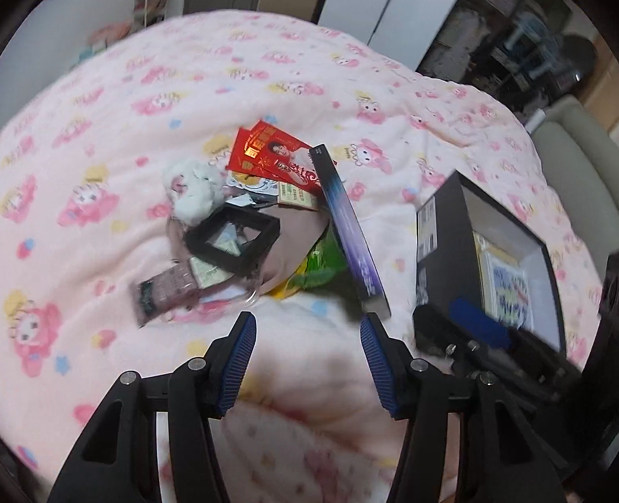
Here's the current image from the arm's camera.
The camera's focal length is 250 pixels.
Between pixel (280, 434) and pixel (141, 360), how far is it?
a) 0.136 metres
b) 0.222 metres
a
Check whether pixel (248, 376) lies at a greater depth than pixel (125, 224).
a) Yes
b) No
b
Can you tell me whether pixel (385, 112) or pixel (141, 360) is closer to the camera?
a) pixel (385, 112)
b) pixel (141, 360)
b
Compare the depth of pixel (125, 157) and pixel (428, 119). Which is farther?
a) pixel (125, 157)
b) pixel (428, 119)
b
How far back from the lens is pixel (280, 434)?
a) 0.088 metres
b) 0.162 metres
b
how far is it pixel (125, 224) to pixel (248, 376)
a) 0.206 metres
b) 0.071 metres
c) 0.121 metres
a
